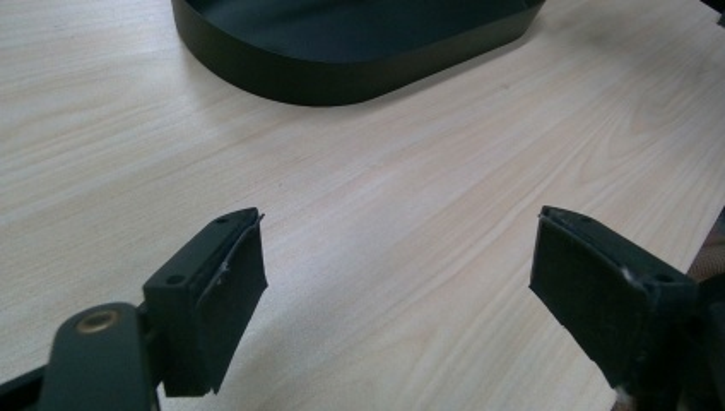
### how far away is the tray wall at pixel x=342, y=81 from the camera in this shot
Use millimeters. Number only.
189

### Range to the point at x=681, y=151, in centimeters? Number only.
25.9

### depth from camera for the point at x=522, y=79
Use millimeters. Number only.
260

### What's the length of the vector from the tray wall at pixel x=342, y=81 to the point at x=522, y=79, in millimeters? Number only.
144

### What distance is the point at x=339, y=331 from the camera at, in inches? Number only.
5.5

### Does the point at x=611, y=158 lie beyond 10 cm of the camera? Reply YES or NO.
YES

